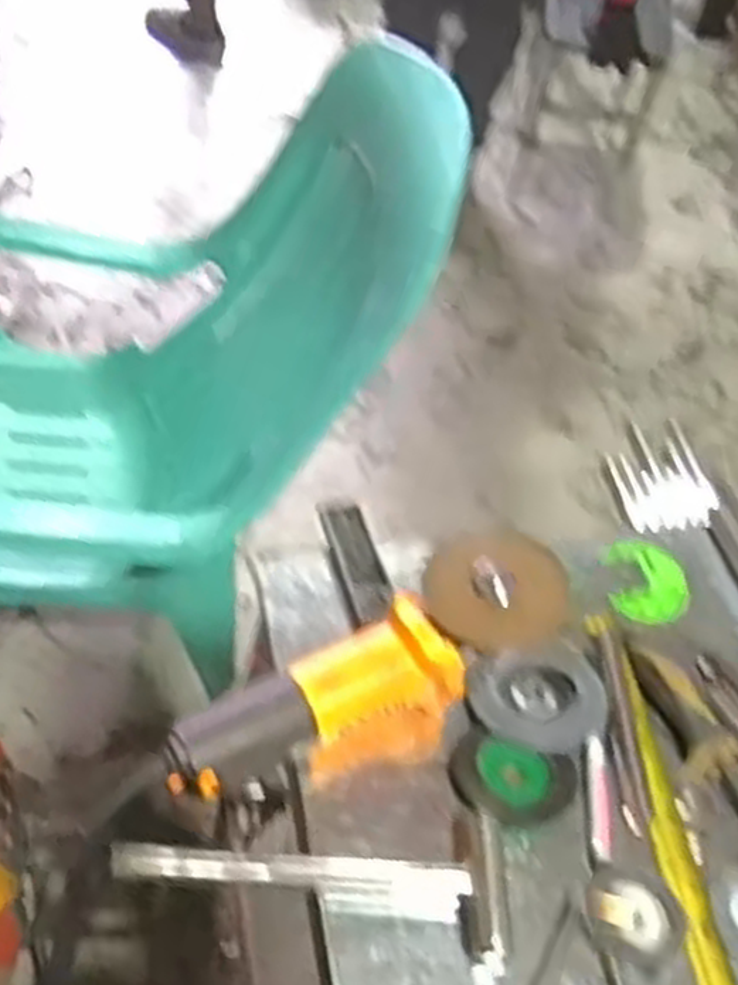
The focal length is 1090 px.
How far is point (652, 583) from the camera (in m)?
0.85
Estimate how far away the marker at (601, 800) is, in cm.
73.1
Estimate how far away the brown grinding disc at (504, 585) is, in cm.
73.2
